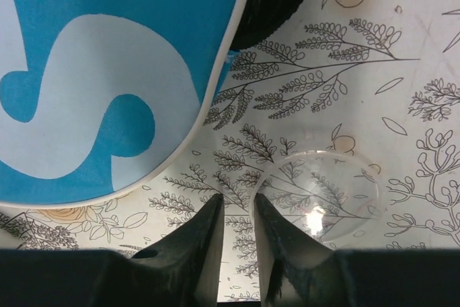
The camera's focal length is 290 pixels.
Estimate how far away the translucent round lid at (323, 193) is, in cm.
15.3
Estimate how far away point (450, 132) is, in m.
0.122
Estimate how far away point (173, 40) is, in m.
0.095
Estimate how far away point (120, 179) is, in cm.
12.8
